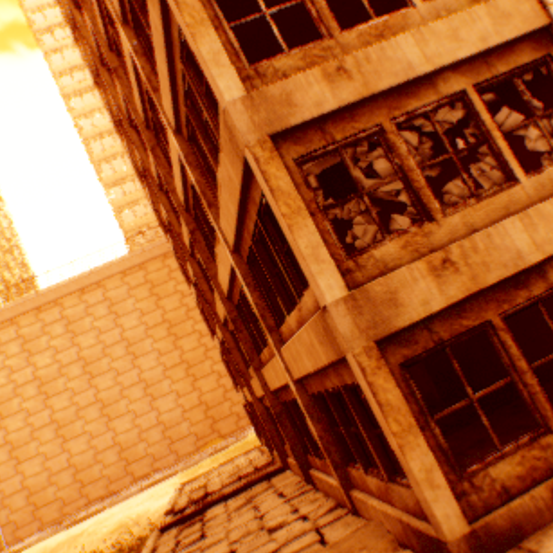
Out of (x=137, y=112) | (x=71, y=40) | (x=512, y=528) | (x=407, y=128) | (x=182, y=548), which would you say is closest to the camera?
(x=512, y=528)

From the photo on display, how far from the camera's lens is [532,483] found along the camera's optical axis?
703 cm

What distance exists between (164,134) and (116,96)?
29.2 ft

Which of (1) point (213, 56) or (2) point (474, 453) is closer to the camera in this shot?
(1) point (213, 56)

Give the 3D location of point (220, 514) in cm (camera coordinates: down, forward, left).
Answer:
(753, 1810, 178)

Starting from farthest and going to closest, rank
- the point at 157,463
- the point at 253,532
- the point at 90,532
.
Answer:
the point at 157,463
the point at 90,532
the point at 253,532

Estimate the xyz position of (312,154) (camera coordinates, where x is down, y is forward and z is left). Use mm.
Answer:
(-1651, 7841, -481)

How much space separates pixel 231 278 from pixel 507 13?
8.57 meters

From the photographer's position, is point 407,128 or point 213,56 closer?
point 213,56

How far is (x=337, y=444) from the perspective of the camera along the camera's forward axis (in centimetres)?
1135

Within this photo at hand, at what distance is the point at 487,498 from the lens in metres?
6.93

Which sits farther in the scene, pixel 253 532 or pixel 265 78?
pixel 253 532

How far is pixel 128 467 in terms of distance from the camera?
1903 inches

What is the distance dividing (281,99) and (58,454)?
47.5 metres

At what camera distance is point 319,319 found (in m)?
7.78

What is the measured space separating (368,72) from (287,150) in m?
1.62

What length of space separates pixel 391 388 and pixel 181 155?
318 inches

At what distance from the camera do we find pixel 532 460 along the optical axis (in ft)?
23.3

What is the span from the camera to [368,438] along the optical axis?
866 cm

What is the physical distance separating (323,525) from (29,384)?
144ft

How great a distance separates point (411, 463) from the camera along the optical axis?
6.81 meters

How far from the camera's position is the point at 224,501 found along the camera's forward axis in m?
20.4

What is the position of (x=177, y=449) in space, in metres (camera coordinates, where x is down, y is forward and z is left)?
(14.89, 49.12, 8.54)
